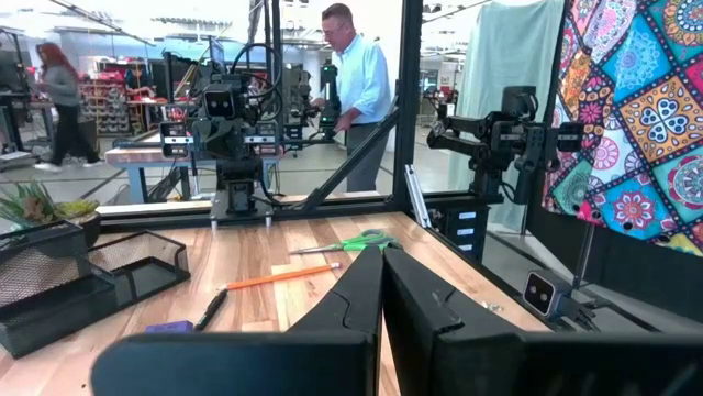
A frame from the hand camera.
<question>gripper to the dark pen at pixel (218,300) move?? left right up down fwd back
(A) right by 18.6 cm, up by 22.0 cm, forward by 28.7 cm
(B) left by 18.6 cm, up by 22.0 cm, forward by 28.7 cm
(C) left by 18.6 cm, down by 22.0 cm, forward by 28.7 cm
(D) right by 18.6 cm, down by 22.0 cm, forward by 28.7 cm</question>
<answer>(C) left by 18.6 cm, down by 22.0 cm, forward by 28.7 cm</answer>
